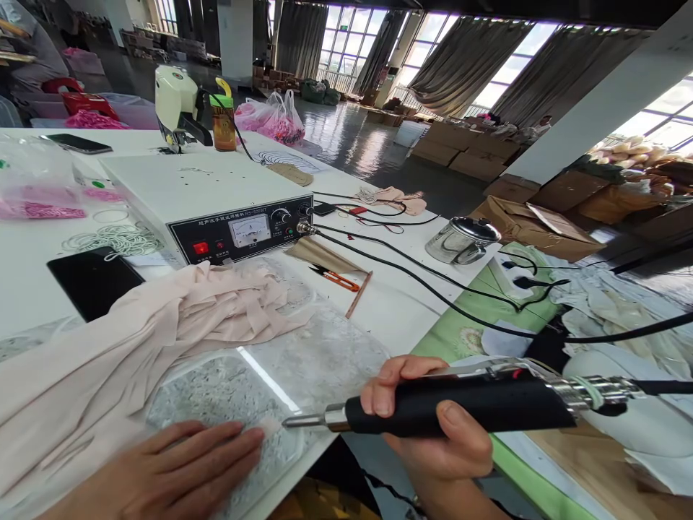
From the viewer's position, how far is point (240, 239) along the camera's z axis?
326 millimetres

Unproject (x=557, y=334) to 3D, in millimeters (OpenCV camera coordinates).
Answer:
(453, 220, 585)

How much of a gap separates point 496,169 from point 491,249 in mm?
6046

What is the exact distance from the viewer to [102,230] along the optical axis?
0.325 m

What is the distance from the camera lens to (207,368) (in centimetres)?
22.9

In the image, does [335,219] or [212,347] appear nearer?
[212,347]

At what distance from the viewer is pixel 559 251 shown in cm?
110.7

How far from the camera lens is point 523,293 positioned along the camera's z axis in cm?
67.1

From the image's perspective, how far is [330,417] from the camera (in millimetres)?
198

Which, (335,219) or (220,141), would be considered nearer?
(335,219)

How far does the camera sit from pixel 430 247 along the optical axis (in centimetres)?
59.5

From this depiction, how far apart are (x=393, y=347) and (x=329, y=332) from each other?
0.098m

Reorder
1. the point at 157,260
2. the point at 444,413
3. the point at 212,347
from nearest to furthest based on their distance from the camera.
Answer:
1. the point at 444,413
2. the point at 212,347
3. the point at 157,260

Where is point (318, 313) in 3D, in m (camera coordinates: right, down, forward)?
(-0.045, 0.106, 0.335)

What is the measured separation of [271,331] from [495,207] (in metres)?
1.272

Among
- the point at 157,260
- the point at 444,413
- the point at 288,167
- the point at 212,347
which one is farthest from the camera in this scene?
the point at 288,167

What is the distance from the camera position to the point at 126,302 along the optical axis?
0.737 ft

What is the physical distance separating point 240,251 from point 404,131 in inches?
329.21

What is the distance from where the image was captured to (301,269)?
0.402 meters

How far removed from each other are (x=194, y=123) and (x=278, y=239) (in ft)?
1.542

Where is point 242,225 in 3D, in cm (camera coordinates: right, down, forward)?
(-15.8, -6.9, 32.0)

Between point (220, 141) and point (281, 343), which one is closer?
point (281, 343)

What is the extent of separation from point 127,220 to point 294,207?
12.75 inches
